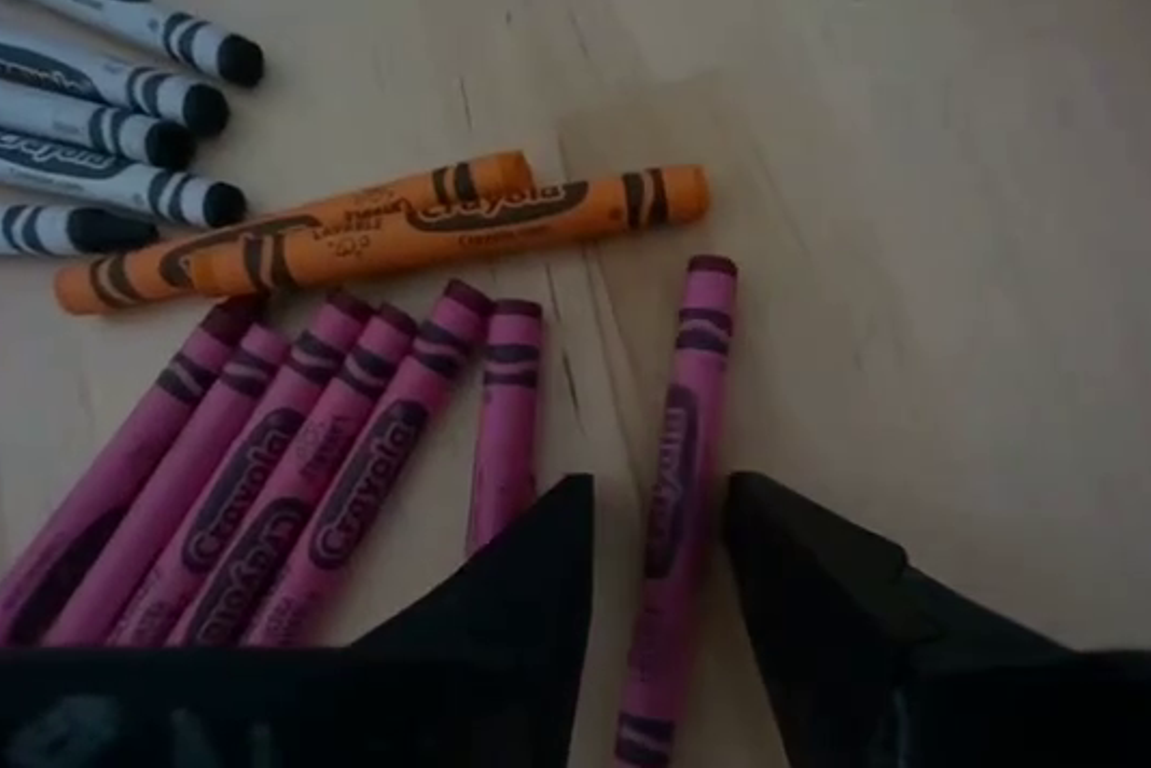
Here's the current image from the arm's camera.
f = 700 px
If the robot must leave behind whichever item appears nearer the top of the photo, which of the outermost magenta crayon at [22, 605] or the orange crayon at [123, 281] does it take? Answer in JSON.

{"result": "the outermost magenta crayon"}

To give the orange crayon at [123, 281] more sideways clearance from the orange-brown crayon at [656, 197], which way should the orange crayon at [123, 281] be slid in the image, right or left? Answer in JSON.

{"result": "left"}

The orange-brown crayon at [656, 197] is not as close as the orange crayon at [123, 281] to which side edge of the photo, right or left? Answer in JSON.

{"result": "left"}

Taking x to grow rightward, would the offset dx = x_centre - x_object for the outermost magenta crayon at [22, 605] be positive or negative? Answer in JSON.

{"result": "positive"}

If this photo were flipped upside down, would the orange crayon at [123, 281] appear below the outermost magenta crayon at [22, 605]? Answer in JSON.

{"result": "yes"}

